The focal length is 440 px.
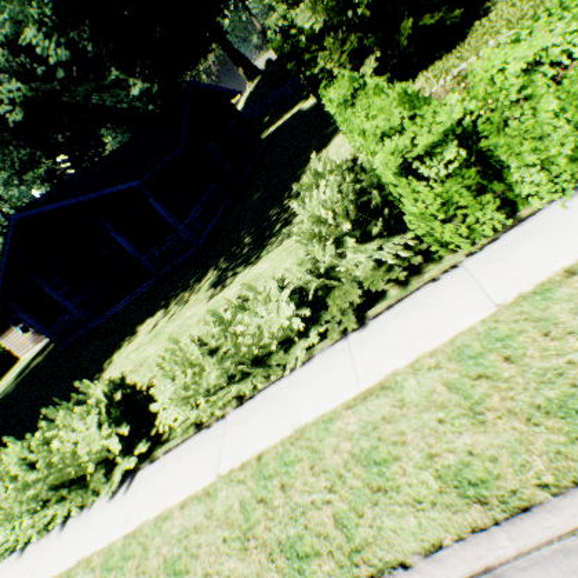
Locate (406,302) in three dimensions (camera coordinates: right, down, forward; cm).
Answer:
(153, 16, 581)

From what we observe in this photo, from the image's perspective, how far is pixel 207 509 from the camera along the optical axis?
18.1 ft

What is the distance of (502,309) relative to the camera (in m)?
4.59

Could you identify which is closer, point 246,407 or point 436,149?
point 436,149

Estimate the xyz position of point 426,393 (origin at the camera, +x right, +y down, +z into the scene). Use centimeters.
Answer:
(137, 103, 448)

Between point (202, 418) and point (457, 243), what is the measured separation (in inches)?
192

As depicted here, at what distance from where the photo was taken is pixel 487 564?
3168 mm

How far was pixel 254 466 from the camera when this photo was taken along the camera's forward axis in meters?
5.49

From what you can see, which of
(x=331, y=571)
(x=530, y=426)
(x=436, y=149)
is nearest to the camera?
(x=530, y=426)

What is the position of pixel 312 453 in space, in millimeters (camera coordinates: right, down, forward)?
(256, 1779, 4980)

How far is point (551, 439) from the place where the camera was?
3.37 metres

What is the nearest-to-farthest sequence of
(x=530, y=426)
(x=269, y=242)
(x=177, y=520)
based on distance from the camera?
(x=530, y=426) < (x=177, y=520) < (x=269, y=242)

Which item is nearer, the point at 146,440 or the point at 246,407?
the point at 246,407

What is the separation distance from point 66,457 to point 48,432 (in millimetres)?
1428

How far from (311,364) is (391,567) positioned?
2.98 metres

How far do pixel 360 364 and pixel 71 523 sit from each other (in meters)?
5.84

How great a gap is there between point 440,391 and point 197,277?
37.6 ft

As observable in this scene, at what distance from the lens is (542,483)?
3208 mm

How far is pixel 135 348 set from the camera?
13.5 m

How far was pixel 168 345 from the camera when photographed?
1154 cm

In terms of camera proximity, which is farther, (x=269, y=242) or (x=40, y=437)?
(x=269, y=242)

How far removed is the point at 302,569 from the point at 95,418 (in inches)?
190

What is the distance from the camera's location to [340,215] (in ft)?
20.9
